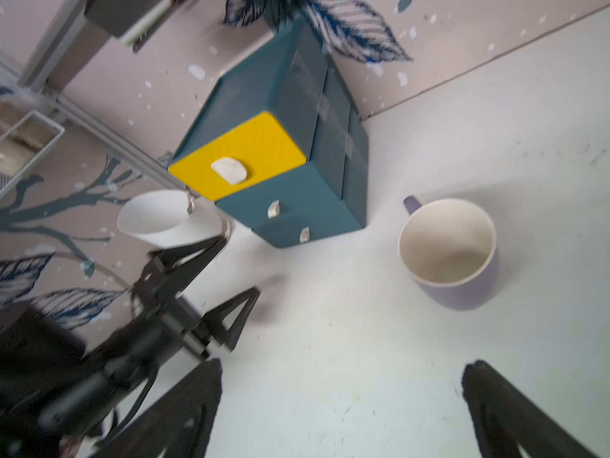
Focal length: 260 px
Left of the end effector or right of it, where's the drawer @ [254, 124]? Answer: Left, that's it.
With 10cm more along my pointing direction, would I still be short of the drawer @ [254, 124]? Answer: yes
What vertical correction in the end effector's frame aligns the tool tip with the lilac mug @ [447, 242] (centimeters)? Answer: Move 5.3cm down.
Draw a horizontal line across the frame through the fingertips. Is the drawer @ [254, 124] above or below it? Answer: In the frame, the drawer @ [254, 124] is above the fingertips.
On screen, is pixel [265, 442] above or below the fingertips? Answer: In the 2D image, pixel [265, 442] is below the fingertips.
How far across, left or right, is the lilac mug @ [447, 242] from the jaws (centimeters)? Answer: Just about 11.6cm right.
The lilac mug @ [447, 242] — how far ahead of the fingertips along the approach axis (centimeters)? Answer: 18.4cm forward.
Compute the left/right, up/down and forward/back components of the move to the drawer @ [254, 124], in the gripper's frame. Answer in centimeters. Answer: Shift 9.2cm left, 5.7cm up and 21.9cm forward.
